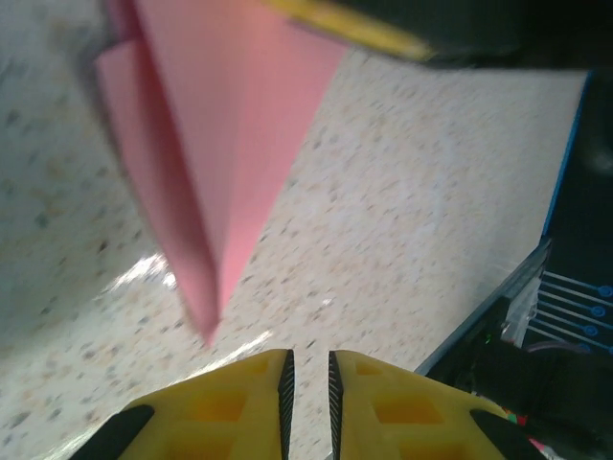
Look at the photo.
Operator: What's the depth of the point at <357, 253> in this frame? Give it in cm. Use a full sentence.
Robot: From the lens, the point at <357, 253> is about 19.0cm away.
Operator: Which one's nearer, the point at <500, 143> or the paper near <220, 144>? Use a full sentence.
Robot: For the point at <500, 143> versus the paper near <220, 144>, closer to the camera is the paper near <220, 144>.
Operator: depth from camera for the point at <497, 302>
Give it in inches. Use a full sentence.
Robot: Looking through the camera, the point at <497, 302> is about 17.5in away.
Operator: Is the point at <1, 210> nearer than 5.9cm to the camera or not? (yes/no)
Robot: no
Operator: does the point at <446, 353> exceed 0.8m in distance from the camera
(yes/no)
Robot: no
